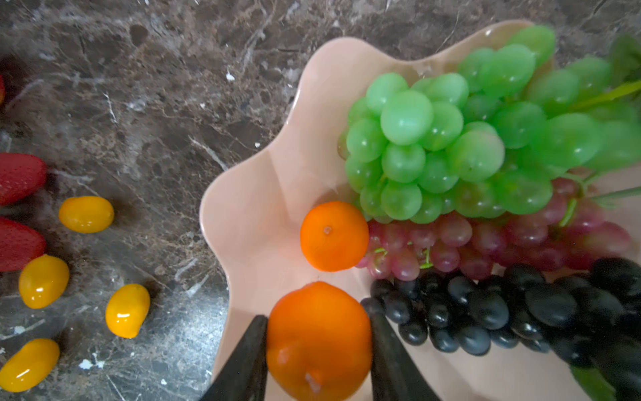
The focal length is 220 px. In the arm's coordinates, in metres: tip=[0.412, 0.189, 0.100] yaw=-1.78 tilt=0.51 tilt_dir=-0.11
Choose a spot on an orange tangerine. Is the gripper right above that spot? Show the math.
Orange tangerine: at (319, 346)
Going straight down, the gripper lands at: (317, 326)
Offset right in the picture: about 0.001 m
Offset up in the picture: about 0.003 m
Picture right, in the arm's axes = (cos(yaw), sin(yaw)) = (cos(-1.78), sin(-1.78)) = (-0.208, -0.978)
Picture up, in the arm's axes = (-sin(yaw), cos(yaw)) = (0.978, -0.208)
Move = offset right * picture right + offset up * picture up = 0.001 * (-0.208, -0.978) + 0.003 * (0.978, -0.208) = (0.003, -0.002) m
New position = tip + move = (0.412, 0.189) + (0.003, -0.002) = (0.415, 0.187) m
Distance to move = sqrt(0.003^2 + (-0.002)^2) = 0.004 m
Lined up (within 0.02 m)? 0.004 < 0.02, so yes
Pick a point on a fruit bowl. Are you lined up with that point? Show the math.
Fruit bowl: at (250, 216)
Going straight down, the gripper lands at: (317, 326)
Offset right in the picture: about -0.042 m
Offset up in the picture: about 0.042 m
Picture right, in the arm's axes = (cos(yaw), sin(yaw)) = (cos(-1.78), sin(-1.78)) = (-0.208, -0.978)
Picture up, in the arm's axes = (-sin(yaw), cos(yaw)) = (0.978, -0.208)
Move = offset right * picture right + offset up * picture up = -0.042 * (-0.208, -0.978) + 0.042 * (0.978, -0.208) = (0.050, 0.032) m
New position = tip + move = (0.412, 0.189) + (0.050, 0.032) = (0.462, 0.221) m
Distance to move = sqrt(0.050^2 + 0.032^2) = 0.059 m
Lined up (within 0.02 m)? 0.059 >= 0.02, so no
